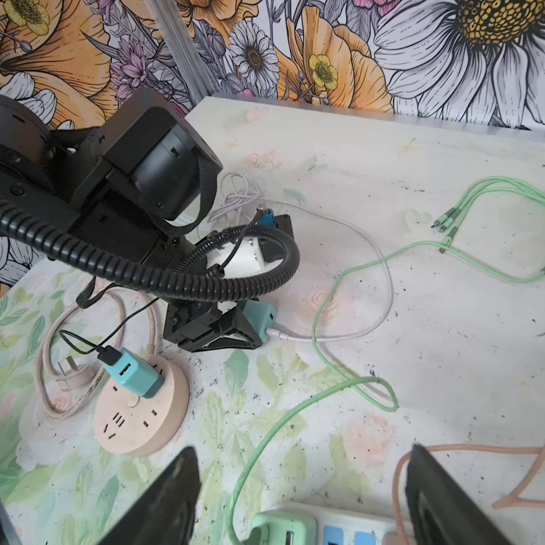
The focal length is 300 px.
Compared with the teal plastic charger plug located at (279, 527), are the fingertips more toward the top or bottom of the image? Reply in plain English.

The fingertips are closer to the top edge than the teal plastic charger plug located at (279, 527).

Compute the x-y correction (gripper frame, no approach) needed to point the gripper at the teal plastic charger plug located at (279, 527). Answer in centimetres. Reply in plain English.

Aligning the claw with the teal plastic charger plug located at (279, 527) in the gripper frame takes 1.4 cm to the left and 14.4 cm down.

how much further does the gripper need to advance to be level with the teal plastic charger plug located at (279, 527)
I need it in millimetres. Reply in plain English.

Moving straight along its axis, the tool tip reaches the level of the teal plastic charger plug located at (279, 527) after 57 mm.

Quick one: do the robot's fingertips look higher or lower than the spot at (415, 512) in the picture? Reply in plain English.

In the picture, the robot's fingertips appear higher than the spot at (415, 512).

